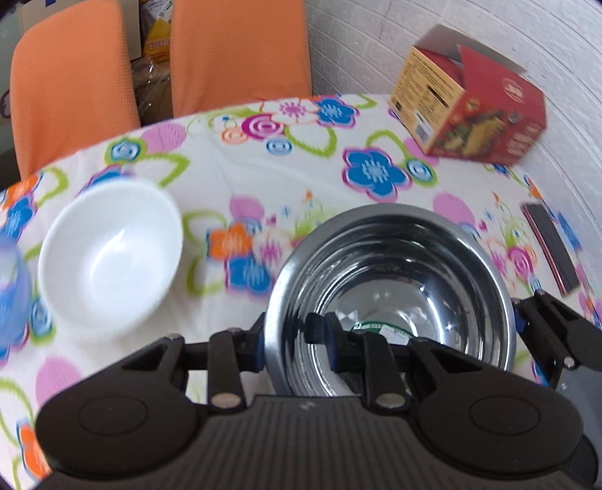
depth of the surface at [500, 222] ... 305 mm.
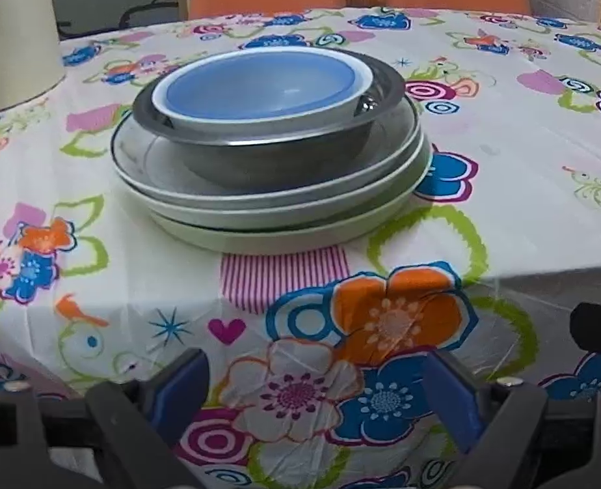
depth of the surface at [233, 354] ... 219 mm.
